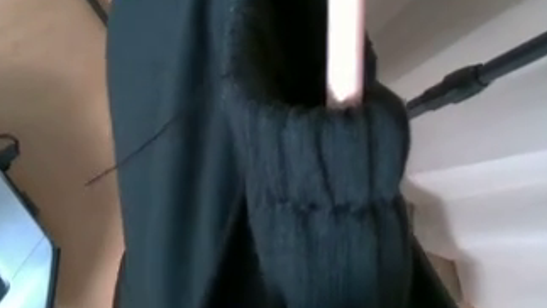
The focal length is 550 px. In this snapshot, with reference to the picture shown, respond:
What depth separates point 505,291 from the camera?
122.8 cm

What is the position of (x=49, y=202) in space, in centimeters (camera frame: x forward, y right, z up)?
(115.3, -48.3, -10.5)

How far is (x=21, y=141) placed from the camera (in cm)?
115.3

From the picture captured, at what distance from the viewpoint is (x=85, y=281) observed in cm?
115.2

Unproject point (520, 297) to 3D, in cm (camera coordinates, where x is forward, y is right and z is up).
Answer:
(118.9, 55.1, -32.1)

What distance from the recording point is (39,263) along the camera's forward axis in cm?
92.8

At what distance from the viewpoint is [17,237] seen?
36.55 inches

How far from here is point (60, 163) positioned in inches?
46.06

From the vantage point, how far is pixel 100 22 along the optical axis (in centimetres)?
123.9

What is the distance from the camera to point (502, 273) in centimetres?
119.5

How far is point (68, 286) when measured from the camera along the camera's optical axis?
1.141m

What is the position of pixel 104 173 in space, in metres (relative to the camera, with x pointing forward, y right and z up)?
(1.186, -0.374, -0.045)
